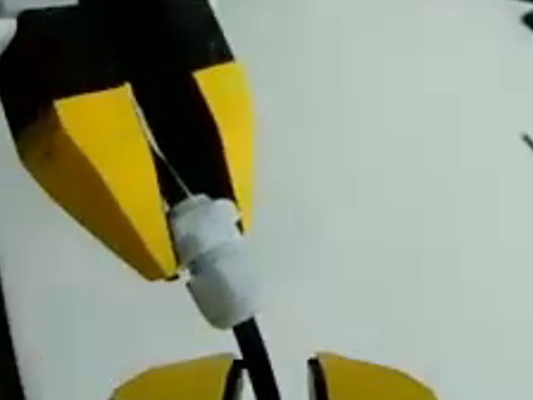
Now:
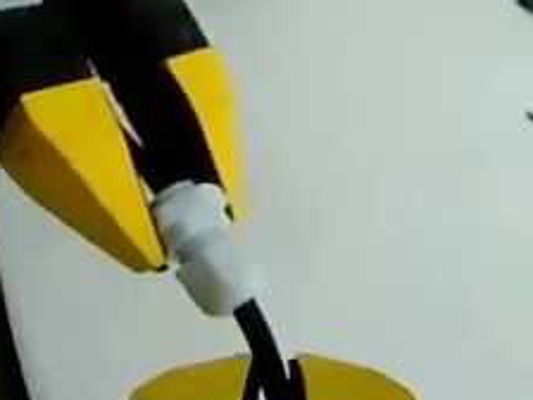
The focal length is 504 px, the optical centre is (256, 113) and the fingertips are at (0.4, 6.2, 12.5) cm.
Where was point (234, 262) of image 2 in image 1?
[244, 278]
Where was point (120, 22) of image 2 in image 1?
[151, 30]
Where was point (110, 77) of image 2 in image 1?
[137, 84]
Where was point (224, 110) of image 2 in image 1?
[244, 126]
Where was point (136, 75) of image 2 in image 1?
[163, 84]
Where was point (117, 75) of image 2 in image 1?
[145, 83]
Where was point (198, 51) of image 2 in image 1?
[224, 64]
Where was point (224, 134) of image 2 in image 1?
[242, 150]
